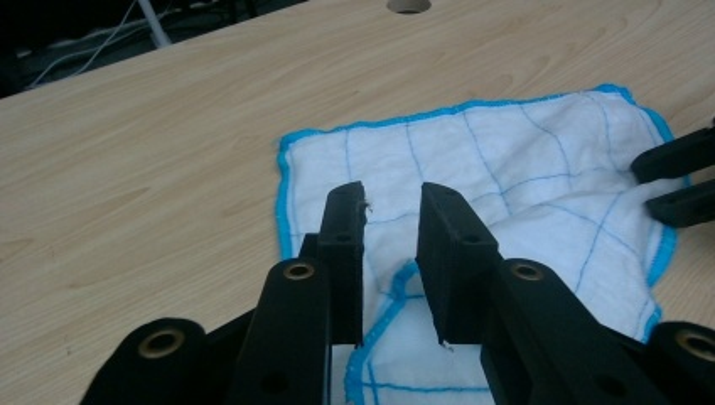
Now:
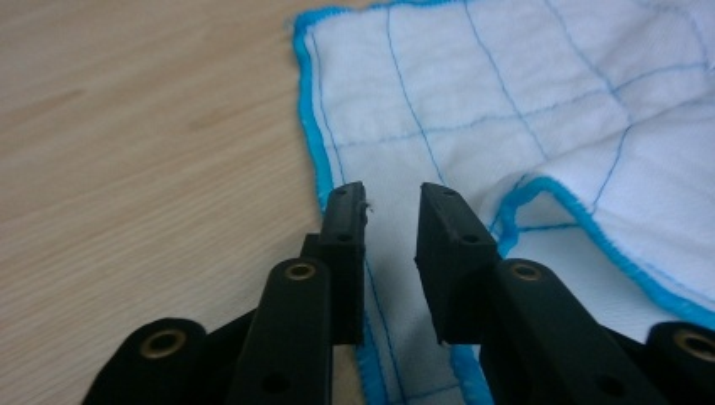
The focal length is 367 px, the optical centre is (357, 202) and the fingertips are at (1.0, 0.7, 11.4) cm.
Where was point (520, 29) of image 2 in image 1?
[443, 145]
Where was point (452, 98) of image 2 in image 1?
[385, 199]
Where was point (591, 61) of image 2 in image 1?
[491, 170]
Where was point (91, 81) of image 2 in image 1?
[153, 181]
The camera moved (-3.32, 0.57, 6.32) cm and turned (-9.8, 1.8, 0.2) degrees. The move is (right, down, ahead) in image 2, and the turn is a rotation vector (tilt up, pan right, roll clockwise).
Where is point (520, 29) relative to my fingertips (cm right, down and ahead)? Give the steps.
In image 1: (443, 145)
Lens distortion: small
Corrected for the turn = (443, 145) rotated by (9.8, -1.8, -0.2) degrees = (434, 79)
Parallax in x = 434 − 520 = -86 px
Pixels from centre = 434 − 357 = 77 px
Depth = (focal length × move right − pixels from centre × move ahead) / parallax = (367 × (-3.32) − 77 × 6.32) / (-86) = (-1218.44 − 486.64) / (-86) = -1705.08 / (-86) = 19.8 cm
Right of the camera = (x − centre x) × depth / focal length = (520 − 357) × 19.8 / 367 = 8.8 cm
Down from the camera = (y − centre y) × depth / focal length = (29 − 202) × 19.8 / 367 = -9.3 cm
From the fingertips = (right, down, depth) − fingertips = (8.8, -9.3, 19.8) − (1.0, 0.7, 11.4) = (7.8, -10.0, 8.4) cm
Between the fingers? no
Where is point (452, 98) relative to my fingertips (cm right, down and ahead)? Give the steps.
In image 1: (385, 199)
Lens distortion: small
Corrected for the turn = (385, 199) rotated by (9.8, -1.8, -0.2) degrees = (374, 135)
Parallax in x = 374 − 452 = -78 px
Pixels from centre = 374 − 357 = 17 px
Depth = (focal length × move right − pixels from centre × move ahead) / parallax = (367 × (-3.32) − 17 × 6.32) / (-78) = (-1218.44 − 107.44) / (-78) = -1325.88 / (-78) = 17.0 cm
Right of the camera = (x − centre x) × depth / focal length = (452 − 357) × 17.0 / 367 = 4.4 cm
Down from the camera = (y − centre y) × depth / focal length = (98 − 202) × 17.0 / 367 = -4.8 cm
From the fingertips = (right, down, depth) − fingertips = (4.4, -4.8, 17.0) − (1.0, 0.7, 11.4) = (3.4, -5.5, 5.6) cm
Between the fingers? no
